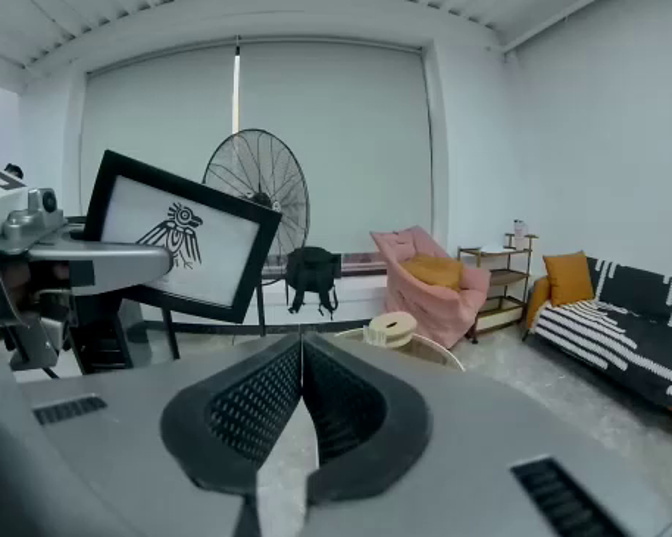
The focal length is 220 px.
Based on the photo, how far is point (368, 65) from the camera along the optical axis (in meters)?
1.461

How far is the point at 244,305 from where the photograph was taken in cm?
18.9

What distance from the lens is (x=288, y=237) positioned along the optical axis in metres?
1.100

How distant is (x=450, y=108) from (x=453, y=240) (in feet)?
3.660

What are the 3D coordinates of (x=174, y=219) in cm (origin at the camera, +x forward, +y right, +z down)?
(13.9, -12.2, -3.3)

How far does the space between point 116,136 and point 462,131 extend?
3127mm

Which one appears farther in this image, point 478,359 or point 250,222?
point 478,359

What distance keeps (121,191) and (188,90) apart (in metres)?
2.128

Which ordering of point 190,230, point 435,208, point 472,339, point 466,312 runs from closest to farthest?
point 190,230
point 466,312
point 472,339
point 435,208

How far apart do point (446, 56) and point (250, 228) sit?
2.414 meters

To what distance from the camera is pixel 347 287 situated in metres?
1.781

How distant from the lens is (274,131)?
1.496m

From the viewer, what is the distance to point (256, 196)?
38.19 inches

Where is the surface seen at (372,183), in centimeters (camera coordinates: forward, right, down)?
(173.3, 31.4, -68.8)

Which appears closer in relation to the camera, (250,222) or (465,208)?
(250,222)

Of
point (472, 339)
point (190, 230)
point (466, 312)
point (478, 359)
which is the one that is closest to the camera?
point (190, 230)

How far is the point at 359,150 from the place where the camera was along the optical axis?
164.8cm

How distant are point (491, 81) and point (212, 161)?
2549mm

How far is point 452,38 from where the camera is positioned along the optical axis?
4.255ft

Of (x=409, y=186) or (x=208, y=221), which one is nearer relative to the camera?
(x=208, y=221)

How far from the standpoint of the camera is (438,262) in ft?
4.854

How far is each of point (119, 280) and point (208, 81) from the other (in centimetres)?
215.4

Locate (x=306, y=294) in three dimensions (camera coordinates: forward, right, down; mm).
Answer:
(1672, -217, 202)
